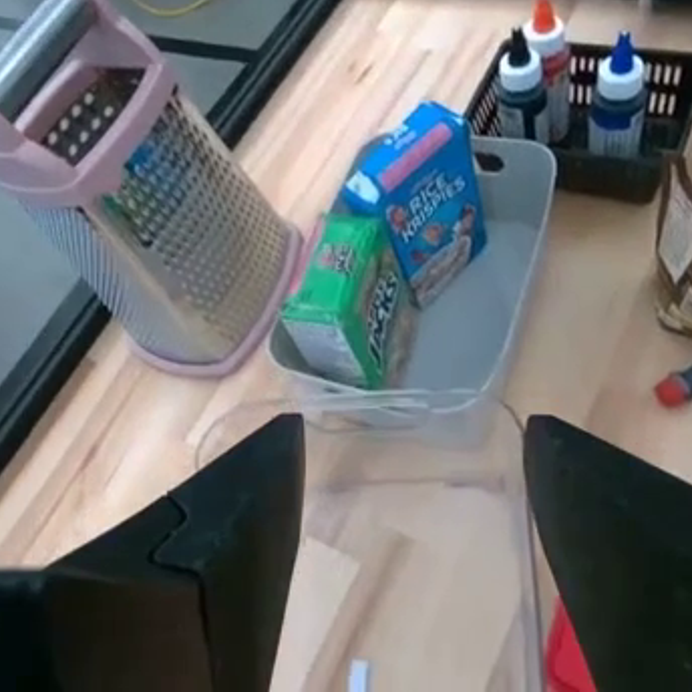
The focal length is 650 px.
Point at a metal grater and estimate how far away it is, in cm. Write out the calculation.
Pixel: (143, 192)
Endpoints: (57, 246), (203, 119)
Apparent size = √((203 - 57)² + (246 - 119)²) = 194 px
True size ≈ 12.1 cm
Distance = focal length × true size / apparent size = 650 × 12.1 / 194 = 40.5 cm
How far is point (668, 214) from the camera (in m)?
0.381
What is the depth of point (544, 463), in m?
0.096
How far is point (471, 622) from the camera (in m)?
0.364
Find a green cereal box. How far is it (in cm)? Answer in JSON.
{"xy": [344, 300], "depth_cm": 34.5}
